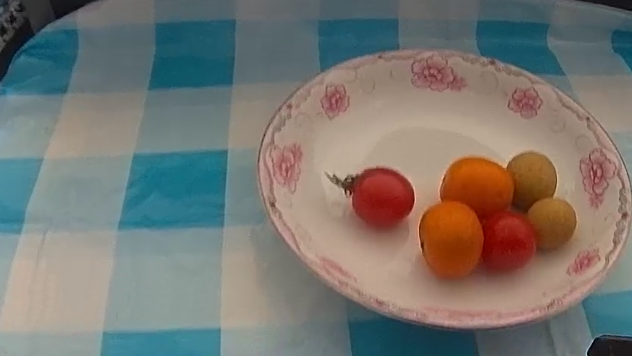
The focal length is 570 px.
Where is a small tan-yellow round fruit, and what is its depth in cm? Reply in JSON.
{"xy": [552, 219], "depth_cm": 25.6}
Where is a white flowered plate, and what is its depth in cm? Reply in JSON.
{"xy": [412, 112], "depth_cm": 31.9}
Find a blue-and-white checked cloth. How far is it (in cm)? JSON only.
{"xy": [98, 264], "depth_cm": 25.4}
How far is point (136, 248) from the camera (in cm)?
26.2
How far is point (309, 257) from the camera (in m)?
0.227
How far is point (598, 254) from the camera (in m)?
0.244
